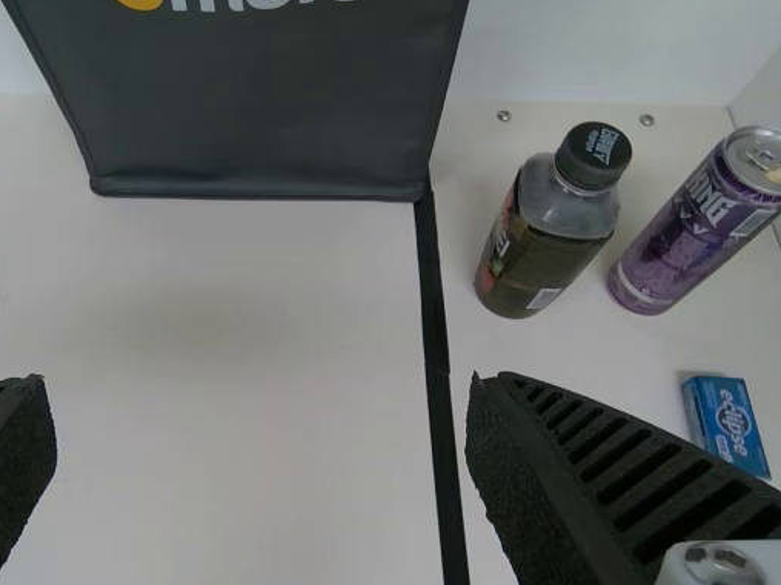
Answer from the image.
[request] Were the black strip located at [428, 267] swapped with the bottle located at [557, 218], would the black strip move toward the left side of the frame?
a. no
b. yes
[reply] a. no
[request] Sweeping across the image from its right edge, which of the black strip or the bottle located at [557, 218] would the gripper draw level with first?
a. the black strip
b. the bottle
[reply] b. the bottle
